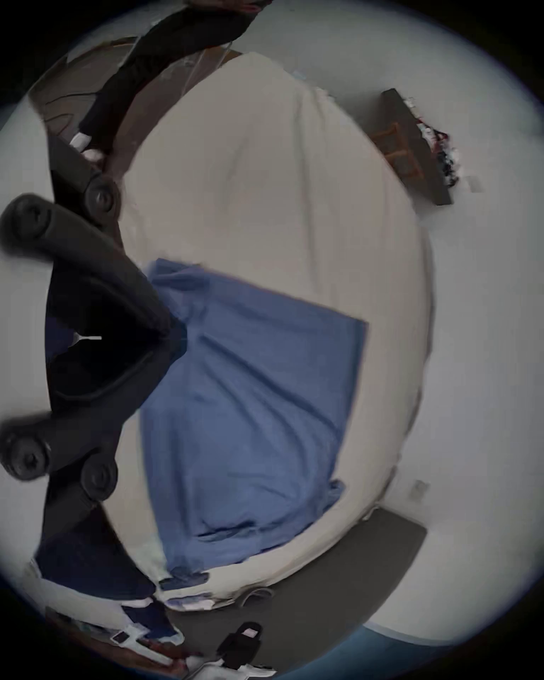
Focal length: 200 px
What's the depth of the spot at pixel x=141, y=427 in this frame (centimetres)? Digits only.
18.7
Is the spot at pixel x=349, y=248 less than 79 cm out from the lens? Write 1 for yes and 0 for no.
1
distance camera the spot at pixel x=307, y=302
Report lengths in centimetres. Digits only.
31.3
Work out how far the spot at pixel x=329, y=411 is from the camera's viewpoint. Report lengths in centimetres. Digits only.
38.7
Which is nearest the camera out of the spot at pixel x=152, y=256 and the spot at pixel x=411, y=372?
spot at pixel x=152, y=256
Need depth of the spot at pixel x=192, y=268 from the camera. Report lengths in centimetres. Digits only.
20.6
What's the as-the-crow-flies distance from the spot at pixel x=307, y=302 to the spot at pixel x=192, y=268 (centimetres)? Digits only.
18.2
